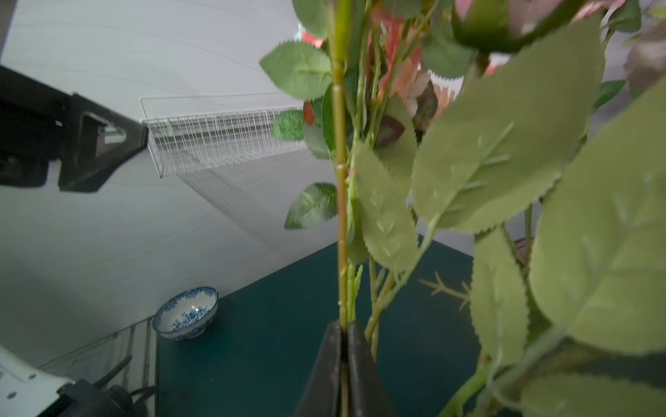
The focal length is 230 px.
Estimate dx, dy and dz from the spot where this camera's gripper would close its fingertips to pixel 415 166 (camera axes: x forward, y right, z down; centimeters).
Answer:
(0.1, 3.0, -6.4)

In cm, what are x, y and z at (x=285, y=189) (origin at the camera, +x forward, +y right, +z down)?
(67.8, -17.1, -3.4)

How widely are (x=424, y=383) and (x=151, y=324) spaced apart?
58.9cm

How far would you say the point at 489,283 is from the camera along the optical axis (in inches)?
3.34

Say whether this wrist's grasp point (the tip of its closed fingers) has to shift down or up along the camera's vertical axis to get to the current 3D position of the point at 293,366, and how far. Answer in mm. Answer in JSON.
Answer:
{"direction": "down", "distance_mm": 222}

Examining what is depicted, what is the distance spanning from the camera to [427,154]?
0.300ft

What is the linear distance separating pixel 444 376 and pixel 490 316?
1.269 feet

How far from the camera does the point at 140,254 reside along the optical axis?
1.671ft

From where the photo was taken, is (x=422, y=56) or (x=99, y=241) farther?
(x=99, y=241)

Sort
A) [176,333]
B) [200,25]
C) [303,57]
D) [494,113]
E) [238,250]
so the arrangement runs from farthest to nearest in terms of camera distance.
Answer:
[238,250] → [200,25] → [176,333] → [303,57] → [494,113]

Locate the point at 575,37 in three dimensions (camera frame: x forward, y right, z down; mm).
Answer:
(62, 62, -41)

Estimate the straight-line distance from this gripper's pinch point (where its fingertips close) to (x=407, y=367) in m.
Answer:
0.384

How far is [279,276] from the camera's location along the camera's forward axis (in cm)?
64.8

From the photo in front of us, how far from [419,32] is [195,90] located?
1.747 ft

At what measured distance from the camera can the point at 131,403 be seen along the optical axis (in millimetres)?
278

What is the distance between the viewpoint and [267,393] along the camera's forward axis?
0.376 metres

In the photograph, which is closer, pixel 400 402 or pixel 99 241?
pixel 400 402

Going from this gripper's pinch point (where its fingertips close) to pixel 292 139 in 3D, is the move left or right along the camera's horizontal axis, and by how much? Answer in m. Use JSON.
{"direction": "left", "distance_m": 0.039}

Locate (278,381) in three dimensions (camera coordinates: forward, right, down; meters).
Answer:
(0.391, -0.112, 0.282)

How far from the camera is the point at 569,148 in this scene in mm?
70

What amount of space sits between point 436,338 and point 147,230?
2.071ft

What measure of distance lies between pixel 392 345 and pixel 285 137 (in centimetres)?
41.2

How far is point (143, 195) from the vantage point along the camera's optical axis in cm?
49.2

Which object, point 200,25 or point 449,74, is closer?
point 449,74

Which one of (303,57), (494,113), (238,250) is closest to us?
(494,113)

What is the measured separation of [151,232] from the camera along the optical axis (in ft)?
1.679

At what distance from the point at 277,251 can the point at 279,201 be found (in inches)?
5.63
